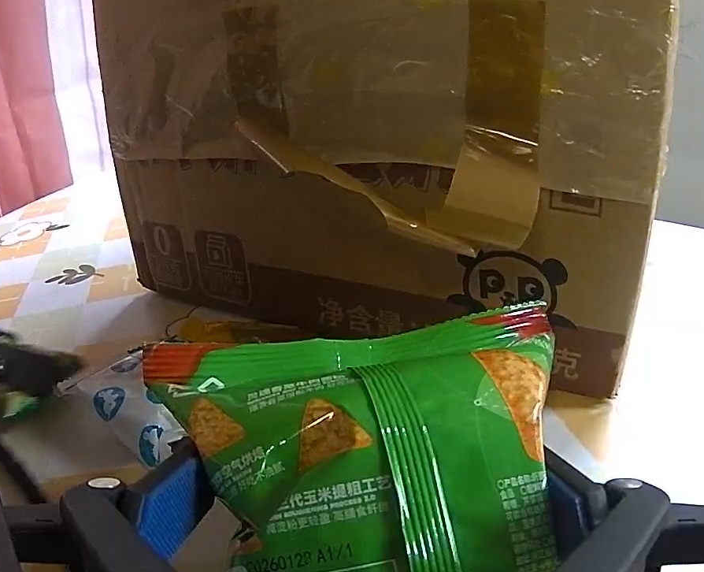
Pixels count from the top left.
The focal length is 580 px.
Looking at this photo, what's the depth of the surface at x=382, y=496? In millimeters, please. It's roughly 109 mm from the lens.
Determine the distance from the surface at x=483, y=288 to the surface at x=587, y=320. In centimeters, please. My estimate is 4.6 cm.
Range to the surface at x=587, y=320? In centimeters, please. That's 22.7 cm.
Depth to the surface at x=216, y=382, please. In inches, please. 4.9 in.
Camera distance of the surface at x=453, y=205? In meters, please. 0.178 m from the camera.
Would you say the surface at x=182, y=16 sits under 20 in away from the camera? Yes.
